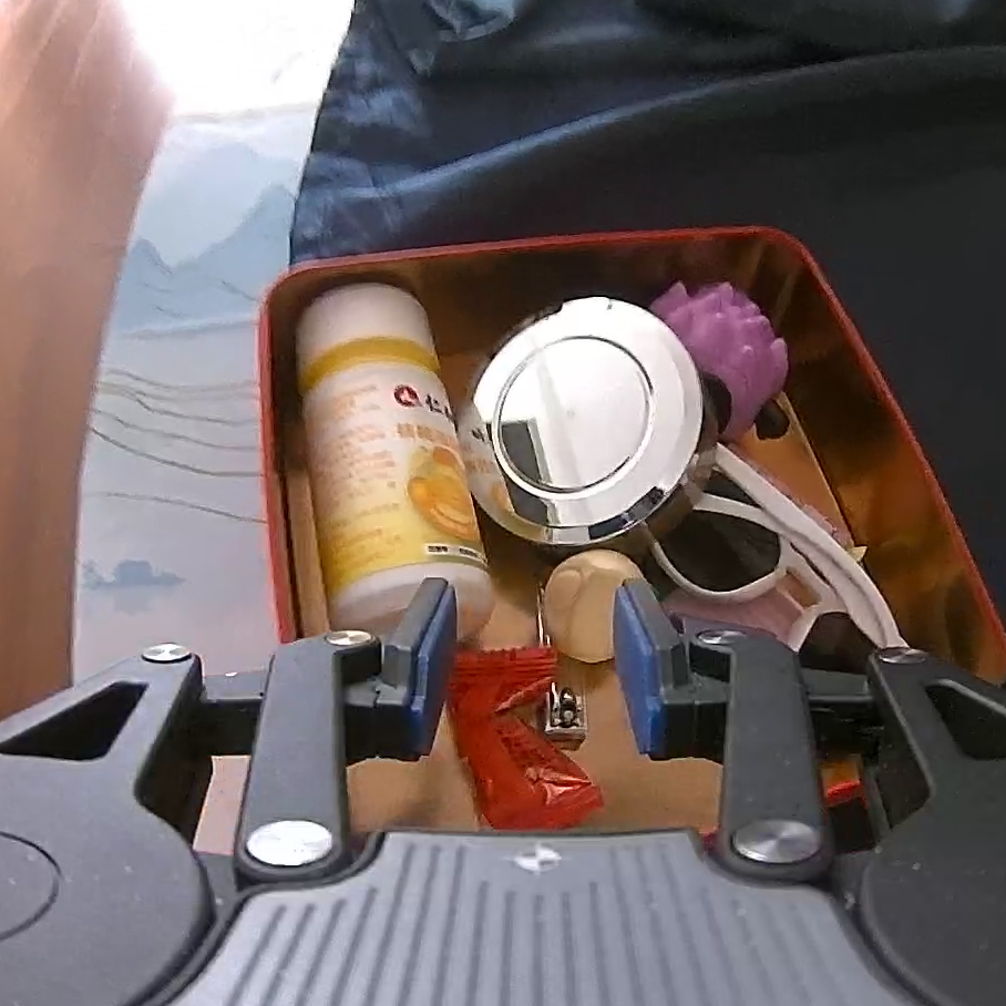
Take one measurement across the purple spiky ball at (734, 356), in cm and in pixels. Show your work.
Physical size ~ 4.6 cm
Edge pixels: (698, 287), (762, 409)
Size in pixels = sqrt((762 - 698)**2 + (409 - 287)**2) = 138 px
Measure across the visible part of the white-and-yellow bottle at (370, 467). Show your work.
Physical size ~ 4.3 cm
Edge pixels: (308, 478), (461, 453)
Size in pixels = sqrt((461 - 308)**2 + (478 - 453)**2) = 155 px
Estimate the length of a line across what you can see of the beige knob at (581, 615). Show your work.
Physical size ~ 3.1 cm
Edge pixels: (564, 656), (608, 551)
Size in pixels = sqrt((608 - 564)**2 + (656 - 551)**2) = 114 px
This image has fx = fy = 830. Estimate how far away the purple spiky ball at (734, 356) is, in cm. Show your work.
Distance from the camera = focal length * physical size / size in pixels = 830 * 4.6 / 138 = 27.7 cm
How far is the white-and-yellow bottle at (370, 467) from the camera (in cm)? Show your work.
Distance from the camera = focal length * physical size / size in pixels = 830 * 4.3 / 155 = 23.0 cm
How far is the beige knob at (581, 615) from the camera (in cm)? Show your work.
Distance from the camera = focal length * physical size / size in pixels = 830 * 3.1 / 114 = 22.6 cm
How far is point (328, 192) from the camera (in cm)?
35.3
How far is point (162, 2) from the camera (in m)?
1.905
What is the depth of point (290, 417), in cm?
24.2
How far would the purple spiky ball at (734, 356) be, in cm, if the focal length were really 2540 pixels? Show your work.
Distance from the camera = focal length * physical size / size in pixels = 2540 * 4.6 / 138 = 84.7 cm
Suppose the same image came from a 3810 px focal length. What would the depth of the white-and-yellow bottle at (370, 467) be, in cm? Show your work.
Distance from the camera = focal length * physical size / size in pixels = 3810 * 4.3 / 155 = 105.7 cm
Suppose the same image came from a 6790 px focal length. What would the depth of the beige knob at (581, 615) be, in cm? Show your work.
Distance from the camera = focal length * physical size / size in pixels = 6790 * 3.1 / 114 = 184.6 cm
